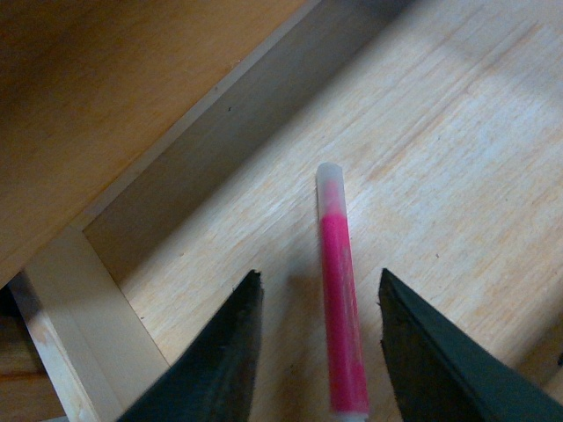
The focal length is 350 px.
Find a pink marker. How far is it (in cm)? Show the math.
Location: (340, 333)
Opposite edges: (324, 293), (356, 291)
Apparent size = √((356 − 324)² + (293 − 291)²) = 32 px
Physical size ≈ 1.5 cm
Depth = focal length × physical size / apparent size = 350 × 1.5 / 32 = 16.4 cm
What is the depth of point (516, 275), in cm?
16.9
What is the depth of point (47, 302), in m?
0.154
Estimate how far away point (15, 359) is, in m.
0.142
